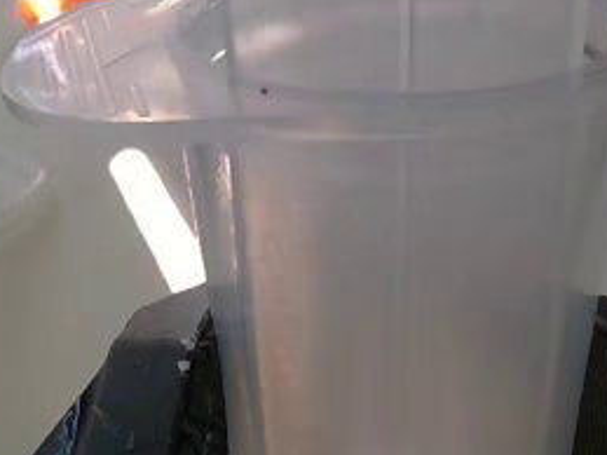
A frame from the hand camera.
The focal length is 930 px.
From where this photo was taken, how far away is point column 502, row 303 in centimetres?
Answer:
7.7 centimetres.
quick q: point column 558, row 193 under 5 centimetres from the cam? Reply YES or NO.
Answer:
NO.
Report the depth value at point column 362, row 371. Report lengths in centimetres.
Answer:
7.9 centimetres.
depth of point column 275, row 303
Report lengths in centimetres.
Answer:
7.9 centimetres.
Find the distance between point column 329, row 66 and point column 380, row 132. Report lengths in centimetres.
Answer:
0.8 centimetres.
